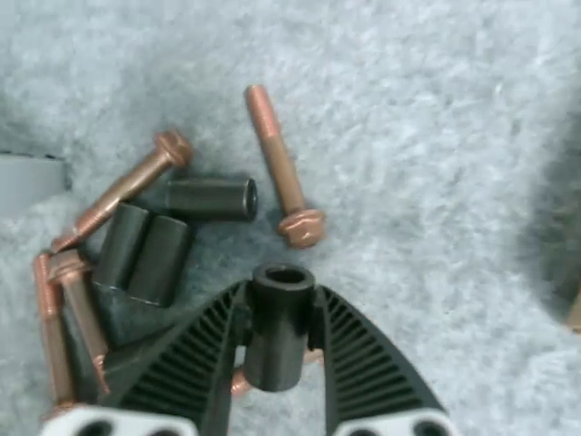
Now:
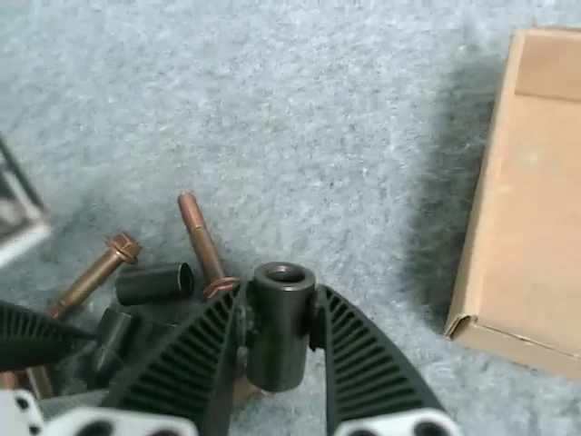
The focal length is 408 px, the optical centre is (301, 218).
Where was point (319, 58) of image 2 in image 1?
out of view
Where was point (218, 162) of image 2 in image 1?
[298, 47]
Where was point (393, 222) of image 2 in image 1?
[523, 168]
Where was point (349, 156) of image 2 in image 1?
[477, 65]
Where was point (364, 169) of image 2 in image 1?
[496, 87]
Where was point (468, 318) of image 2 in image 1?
out of view
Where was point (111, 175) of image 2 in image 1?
[158, 46]
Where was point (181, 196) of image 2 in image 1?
[249, 90]
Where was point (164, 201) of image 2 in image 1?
[225, 92]
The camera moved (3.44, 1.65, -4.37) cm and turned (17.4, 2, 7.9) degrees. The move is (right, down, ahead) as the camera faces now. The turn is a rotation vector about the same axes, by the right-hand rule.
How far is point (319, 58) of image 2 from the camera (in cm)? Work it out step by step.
In image 1: out of view, so can't triangulate
Estimated depth ≈ 27.5 cm
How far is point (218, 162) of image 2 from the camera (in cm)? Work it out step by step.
In image 1: (298, 47)
Lens distortion: small
Without the rotation = (298, 47) rotated by (-17.4, -2, -7.9) degrees = (271, 182)
Shift in x = 271 - 218 = 53 px
Pixels from centre = 271 - 301 = -30 px
Depth = (focal length · move right - pixels from centre · move ahead) / shift = (408 · 3.44 - (-30) · (-4.37)) / 53 = (1403.52 - 131.1) / 53 = 1272.42 / 53 = 24.0 cm
